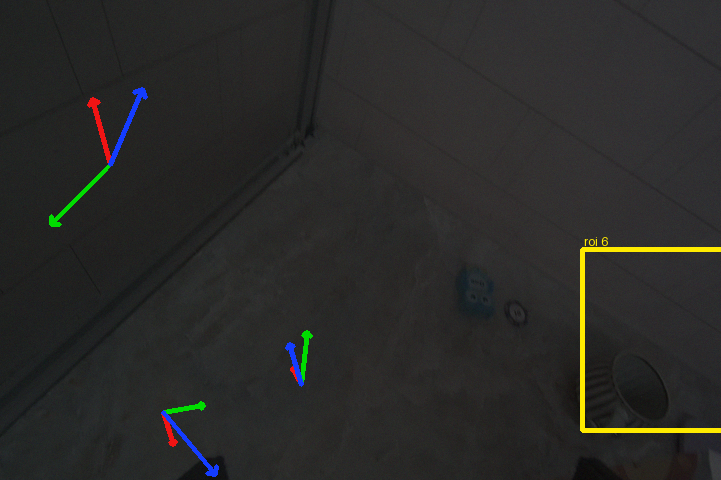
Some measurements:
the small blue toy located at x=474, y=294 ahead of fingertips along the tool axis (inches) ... 14.8
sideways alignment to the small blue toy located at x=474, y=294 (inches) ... right 3.8
